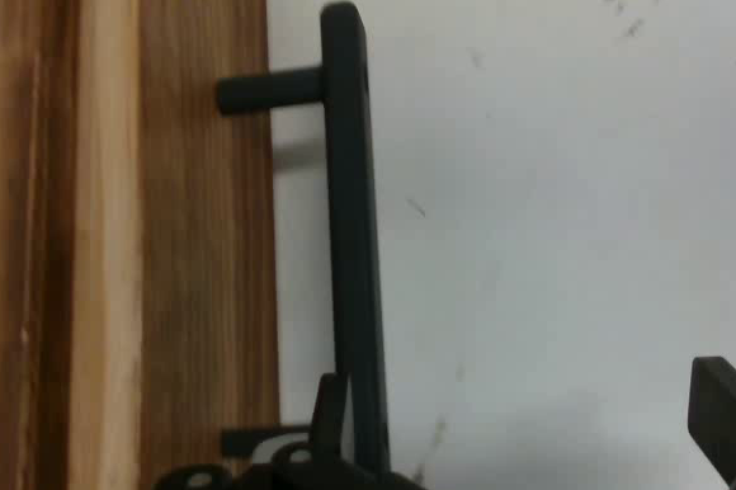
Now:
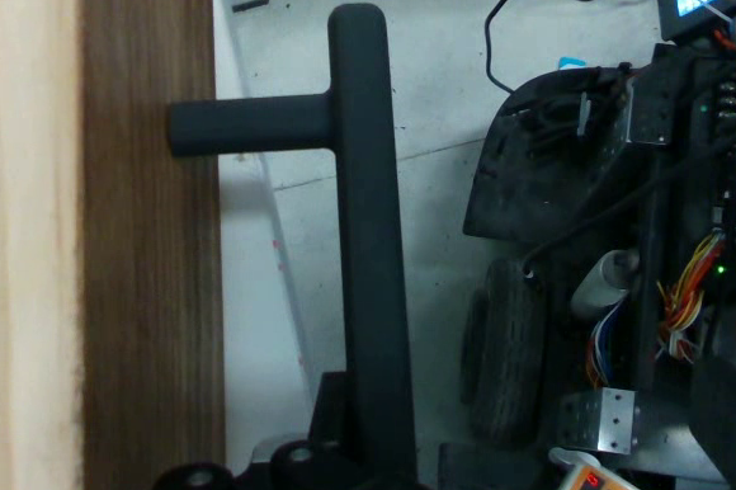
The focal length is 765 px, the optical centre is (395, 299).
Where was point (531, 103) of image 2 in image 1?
out of view
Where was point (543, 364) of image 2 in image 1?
out of view
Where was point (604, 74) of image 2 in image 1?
out of view
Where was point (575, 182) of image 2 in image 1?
out of view
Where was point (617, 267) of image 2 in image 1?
out of view
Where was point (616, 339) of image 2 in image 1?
out of view
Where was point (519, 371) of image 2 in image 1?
out of view
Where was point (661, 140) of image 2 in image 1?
out of view
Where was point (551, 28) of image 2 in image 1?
out of view
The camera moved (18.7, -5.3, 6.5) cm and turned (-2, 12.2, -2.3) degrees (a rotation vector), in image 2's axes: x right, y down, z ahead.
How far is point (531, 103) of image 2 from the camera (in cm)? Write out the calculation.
Match in image 1: out of view, so can't triangulate
Depth ≈ 67.3 cm
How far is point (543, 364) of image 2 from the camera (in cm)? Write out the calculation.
Match in image 1: out of view, so can't triangulate
Depth ≈ 64.1 cm
